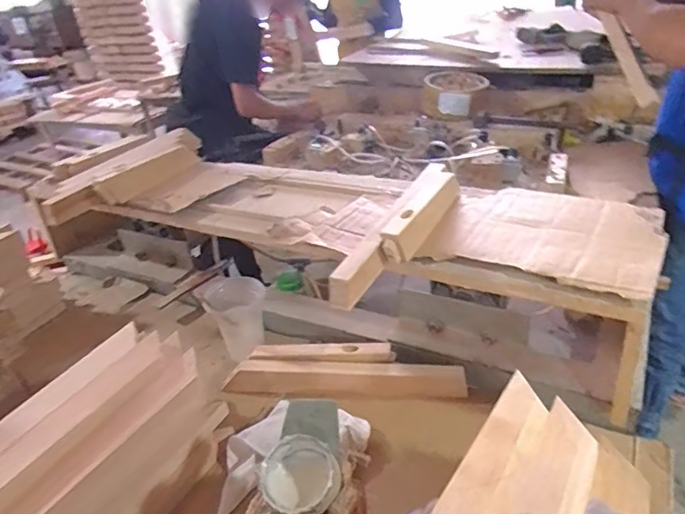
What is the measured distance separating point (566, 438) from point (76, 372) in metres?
0.68

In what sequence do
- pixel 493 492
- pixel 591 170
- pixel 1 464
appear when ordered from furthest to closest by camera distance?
pixel 591 170
pixel 1 464
pixel 493 492

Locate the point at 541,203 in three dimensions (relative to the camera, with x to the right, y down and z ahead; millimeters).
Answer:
(373, -101, 956)

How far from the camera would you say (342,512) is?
1.953ft

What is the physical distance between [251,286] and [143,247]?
52.1 centimetres

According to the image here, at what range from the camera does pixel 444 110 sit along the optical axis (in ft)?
6.35

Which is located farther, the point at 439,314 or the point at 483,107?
the point at 483,107

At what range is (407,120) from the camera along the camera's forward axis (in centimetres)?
201.6

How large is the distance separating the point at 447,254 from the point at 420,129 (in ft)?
3.88

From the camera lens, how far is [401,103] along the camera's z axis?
2.35 meters

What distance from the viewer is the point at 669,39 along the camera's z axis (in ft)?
3.51

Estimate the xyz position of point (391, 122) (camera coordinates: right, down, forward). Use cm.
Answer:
(19.6, -53.0, 203.6)

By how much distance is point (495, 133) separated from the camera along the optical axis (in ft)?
5.69

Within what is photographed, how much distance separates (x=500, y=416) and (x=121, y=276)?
1125mm

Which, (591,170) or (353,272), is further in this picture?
(591,170)

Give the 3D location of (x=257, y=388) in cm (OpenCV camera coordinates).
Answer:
(-15.5, 24.1, 95.8)

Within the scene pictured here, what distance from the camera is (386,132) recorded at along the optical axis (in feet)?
6.63

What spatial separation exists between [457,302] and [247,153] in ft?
4.72

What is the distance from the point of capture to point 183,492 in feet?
2.64

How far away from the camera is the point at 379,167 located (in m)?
1.77

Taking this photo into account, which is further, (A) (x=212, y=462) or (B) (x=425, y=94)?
(B) (x=425, y=94)

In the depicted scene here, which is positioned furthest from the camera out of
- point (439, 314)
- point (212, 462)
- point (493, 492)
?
point (439, 314)

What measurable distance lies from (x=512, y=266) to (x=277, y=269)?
74.77 inches
